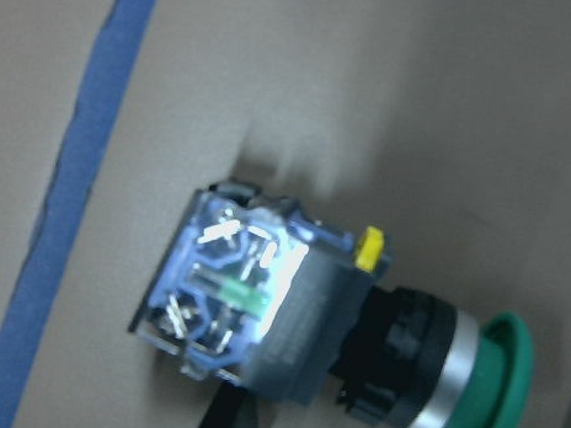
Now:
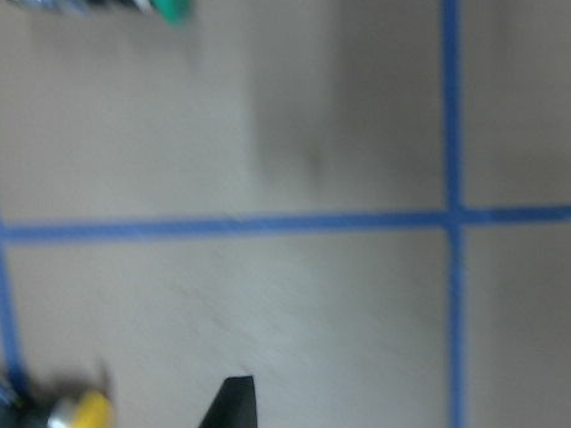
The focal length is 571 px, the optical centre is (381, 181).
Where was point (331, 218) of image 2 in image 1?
out of view
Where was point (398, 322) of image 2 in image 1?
out of view
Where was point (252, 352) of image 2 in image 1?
out of view
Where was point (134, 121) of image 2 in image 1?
out of view
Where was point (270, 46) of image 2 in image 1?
out of view
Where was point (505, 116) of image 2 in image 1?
out of view
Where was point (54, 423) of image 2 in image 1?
out of view
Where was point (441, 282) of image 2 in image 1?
out of view
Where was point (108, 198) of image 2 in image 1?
out of view
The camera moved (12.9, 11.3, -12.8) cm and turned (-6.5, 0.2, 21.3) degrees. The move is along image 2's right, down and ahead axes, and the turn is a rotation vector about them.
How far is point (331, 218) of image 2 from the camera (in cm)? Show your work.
Same point in image 1: out of view, so can't triangulate
Depth by eye ≈ 31.3 cm
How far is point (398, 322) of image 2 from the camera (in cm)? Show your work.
Same point in image 1: out of view, so can't triangulate
Depth by eye ≈ 32.9 cm
